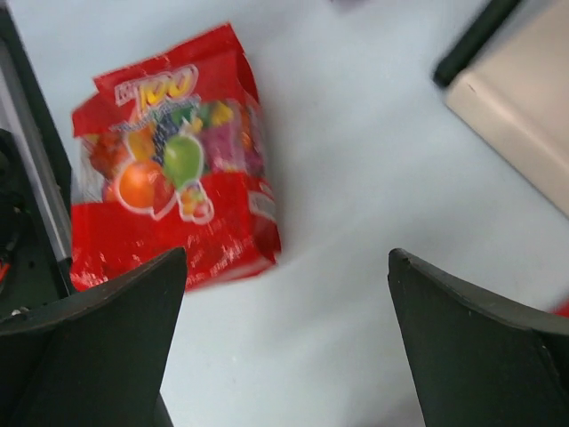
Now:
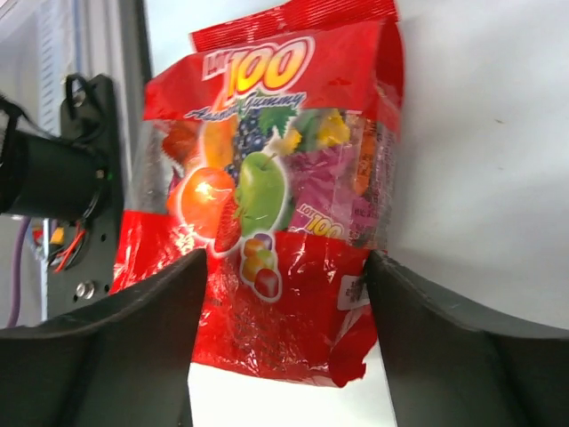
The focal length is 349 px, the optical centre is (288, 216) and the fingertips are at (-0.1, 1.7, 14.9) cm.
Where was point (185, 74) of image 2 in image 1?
[101, 101]
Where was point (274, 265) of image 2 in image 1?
[205, 197]
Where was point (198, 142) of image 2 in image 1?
[124, 146]
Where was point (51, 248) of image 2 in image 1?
out of view
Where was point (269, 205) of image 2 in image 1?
[192, 164]
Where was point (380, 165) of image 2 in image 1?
[255, 128]
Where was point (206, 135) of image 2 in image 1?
[130, 140]
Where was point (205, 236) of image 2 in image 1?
[147, 204]
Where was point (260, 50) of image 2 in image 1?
[159, 77]
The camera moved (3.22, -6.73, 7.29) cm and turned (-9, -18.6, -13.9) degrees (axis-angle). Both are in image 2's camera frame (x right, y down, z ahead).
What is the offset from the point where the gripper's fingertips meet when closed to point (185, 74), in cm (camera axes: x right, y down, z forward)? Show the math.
Same point in image 1: (101, 101)
Lens distortion: small
Corrected for the turn = (101, 101) rotated by (9, 18.6, 13.9) degrees = (258, 24)
Disparity in x = 258 - 185 = 73 px
Pixels from centre = 258 - 288 = -30 px
Depth = (focal length * move right - pixels from centre * move ahead) / disparity = (349 * 3.22 - (-30) * 7.29) / 73 = (1123.78 - (-218.7)) / 73 = 1342.48 / 73 = 18.4 cm
Right of the camera = (x - centre x) * depth / focal length = (185 - 288) * 18.4 / 349 = -5.4 cm
Down from the camera = (y - centre y) * depth / focal length = (74 - 216) * 18.4 / 349 = -7.5 cm
From the fingertips = (right, down, depth) - fingertips = (-5.4, -7.5, 18.4) - (-0.1, 1.7, 14.9) = (-5.3, -9.2, 3.5) cm
Between the fingers? no
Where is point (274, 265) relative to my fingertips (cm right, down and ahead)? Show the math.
Same point in image 1: (205, 197)
Lens distortion: small
Corrected for the turn = (205, 197) rotated by (9, 18.6, 13.9) degrees = (332, 136)
Disparity in y = 136 - 265 = -129 px
Pixels from centre = 136 - 216 = -80 px
Depth = (focal length * move down - pixels from centre * move ahead) / disparity = (349 * (-6.73) - (-80) * 7.29) / (-129) = (-2348.77 - (-583.2)) / (-129) = -1765.57 / (-129) = 13.7 cm
Right of the camera = (x - centre x) * depth / focal length = (274 - 288) * 13.7 / 349 = -0.5 cm
Down from the camera = (y - centre y) * depth / focal length = (265 - 216) * 13.7 / 349 = 1.9 cm
From the fingertips = (right, down, depth) - fingertips = (-0.5, 1.9, 13.7) - (-0.1, 1.7, 14.9) = (-0.4, 0.2, -1.2) cm
Between the fingers? yes
